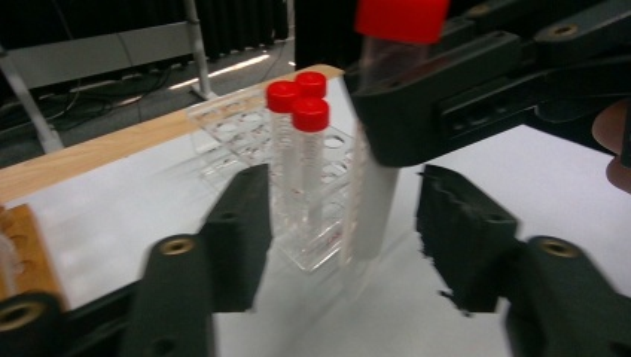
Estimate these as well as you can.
- Tell me which of point [286, 14] and point [472, 54] sits nearer to the lens.
- Pretty sure it's point [472, 54].
- Out of point [549, 216] and point [475, 219], which one is the farther away?
- I think point [549, 216].
- How far apart are point [472, 54] and point [20, 73] in real space, point to point (metres)?
- Close to 1.71 m.
- How far is point [20, 73] from where the picture was taken (metres)?
- About 1.25 m from the camera.
- the depth at point [145, 64] (metres)?
- About 1.94 m.
- Measure point [286, 14] to point [256, 24], straight line. [metres]
- Close to 0.28 m.
- Estimate the distance from the camera to point [256, 24]. [metres]
- Close to 2.30 m.
